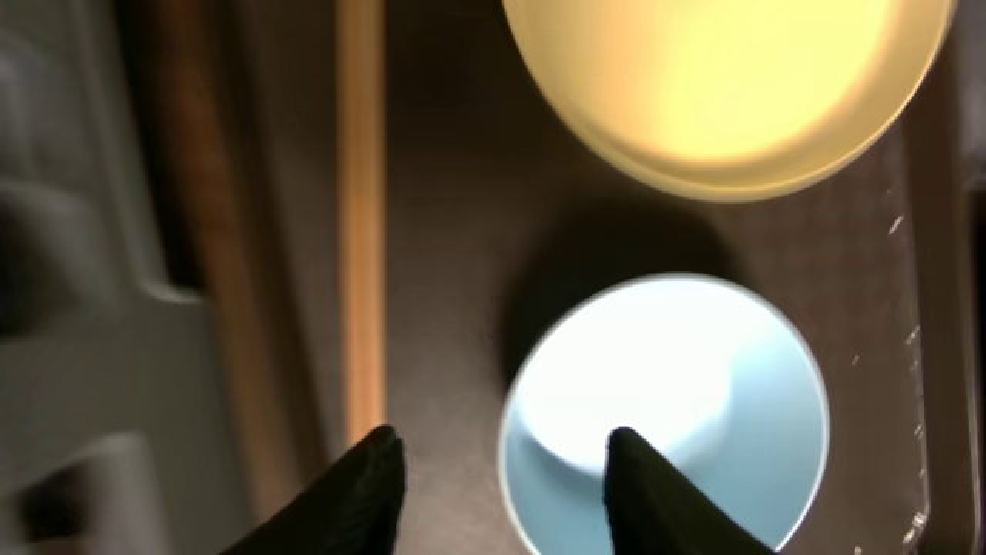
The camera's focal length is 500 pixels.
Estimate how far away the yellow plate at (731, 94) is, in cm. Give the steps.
Physical size: about 14.4 cm
Edge pixels: (549, 100), (908, 100)
Size in the image = 908 - 549 = 359 px
Depth = focal length * physical size / size in the image = 500 * 14.4 / 359 = 20.1 cm
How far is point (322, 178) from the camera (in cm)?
19.5
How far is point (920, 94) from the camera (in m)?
0.217
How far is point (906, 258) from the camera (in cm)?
22.5
